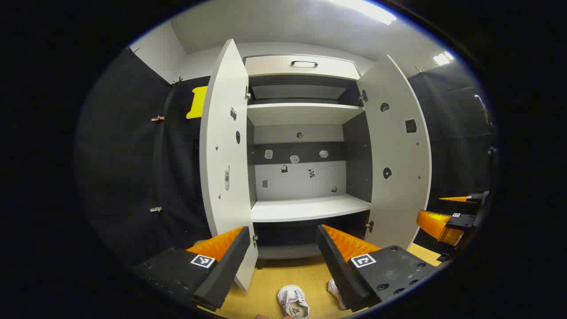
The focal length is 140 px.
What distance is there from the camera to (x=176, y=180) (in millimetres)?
744

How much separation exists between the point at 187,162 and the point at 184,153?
0.08 metres

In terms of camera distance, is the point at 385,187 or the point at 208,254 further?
the point at 385,187

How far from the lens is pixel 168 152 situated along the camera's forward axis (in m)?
0.75

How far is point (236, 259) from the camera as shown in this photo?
90 mm

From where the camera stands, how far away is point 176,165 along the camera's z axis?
754 millimetres

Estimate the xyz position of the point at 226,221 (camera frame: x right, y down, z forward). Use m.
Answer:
(-0.113, 0.138, 0.240)

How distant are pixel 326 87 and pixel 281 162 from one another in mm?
481

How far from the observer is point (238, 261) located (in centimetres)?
9.3

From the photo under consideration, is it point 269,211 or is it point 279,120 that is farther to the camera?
point 279,120

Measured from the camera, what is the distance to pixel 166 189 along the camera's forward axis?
704 millimetres

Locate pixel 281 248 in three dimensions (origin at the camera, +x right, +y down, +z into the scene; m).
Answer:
(-0.008, 0.410, 0.474)

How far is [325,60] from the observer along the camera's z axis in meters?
0.47

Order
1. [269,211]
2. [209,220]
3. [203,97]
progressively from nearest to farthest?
[209,220], [269,211], [203,97]

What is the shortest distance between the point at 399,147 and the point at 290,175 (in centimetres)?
51.3

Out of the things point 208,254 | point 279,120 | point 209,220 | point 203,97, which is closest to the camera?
point 208,254

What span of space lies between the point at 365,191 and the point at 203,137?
1.898 ft

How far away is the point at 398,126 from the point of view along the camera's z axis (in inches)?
11.18

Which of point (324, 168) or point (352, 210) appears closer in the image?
point (352, 210)

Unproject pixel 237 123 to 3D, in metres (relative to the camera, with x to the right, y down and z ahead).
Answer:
(-0.125, -0.114, 0.363)

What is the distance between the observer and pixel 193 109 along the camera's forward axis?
0.81 meters

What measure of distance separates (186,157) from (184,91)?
647 millimetres

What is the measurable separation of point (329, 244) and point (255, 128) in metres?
0.69
